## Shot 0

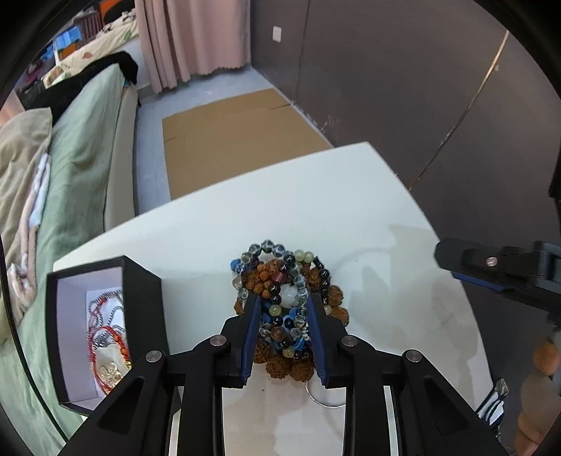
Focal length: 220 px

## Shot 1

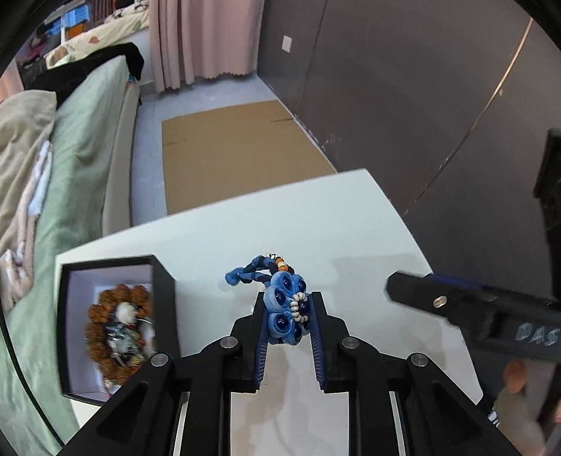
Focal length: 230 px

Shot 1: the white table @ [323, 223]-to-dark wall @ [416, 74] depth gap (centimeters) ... 18.3
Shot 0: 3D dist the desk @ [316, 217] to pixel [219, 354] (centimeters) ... 15.2
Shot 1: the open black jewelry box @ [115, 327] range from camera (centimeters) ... 14.6
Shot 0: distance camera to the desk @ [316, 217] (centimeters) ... 19.7
